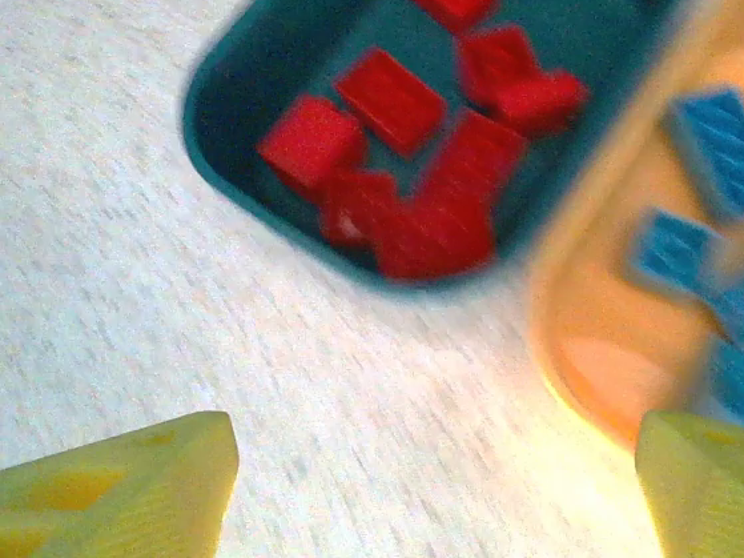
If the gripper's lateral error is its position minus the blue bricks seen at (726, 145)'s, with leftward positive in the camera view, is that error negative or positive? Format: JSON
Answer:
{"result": "positive"}
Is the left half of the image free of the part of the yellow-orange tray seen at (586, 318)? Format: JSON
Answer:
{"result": "yes"}
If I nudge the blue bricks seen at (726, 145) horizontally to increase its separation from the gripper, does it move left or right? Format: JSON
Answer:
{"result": "right"}
